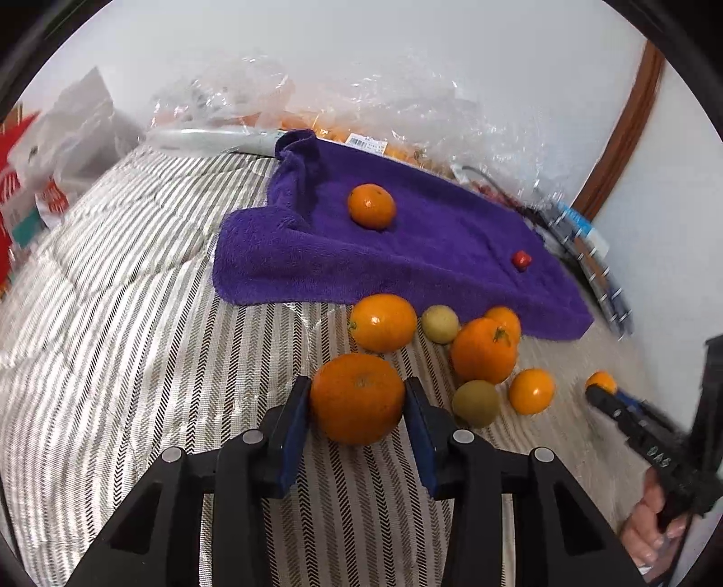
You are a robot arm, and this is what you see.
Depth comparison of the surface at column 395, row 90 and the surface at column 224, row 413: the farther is the surface at column 395, row 90.
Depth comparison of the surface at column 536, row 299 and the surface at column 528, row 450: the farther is the surface at column 536, row 299.
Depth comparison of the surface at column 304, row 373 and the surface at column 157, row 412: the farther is the surface at column 304, row 373.
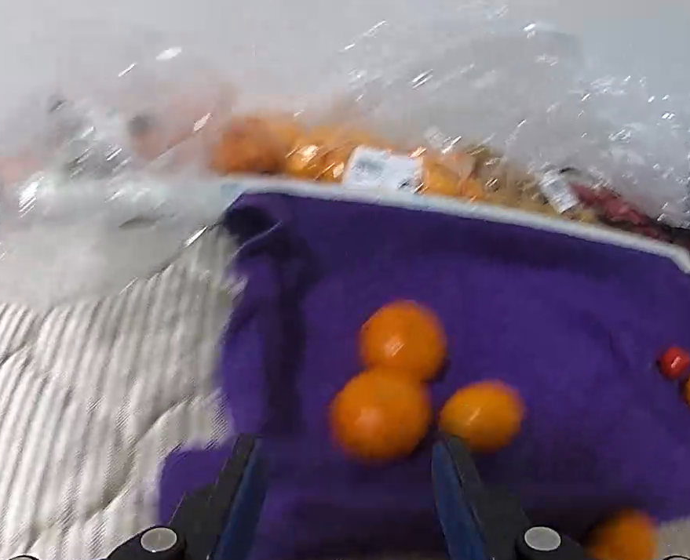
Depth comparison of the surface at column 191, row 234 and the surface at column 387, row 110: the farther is the surface at column 387, row 110.
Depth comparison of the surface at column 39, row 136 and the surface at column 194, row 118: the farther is the surface at column 194, row 118.
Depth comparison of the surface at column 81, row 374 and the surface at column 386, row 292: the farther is the surface at column 386, row 292.
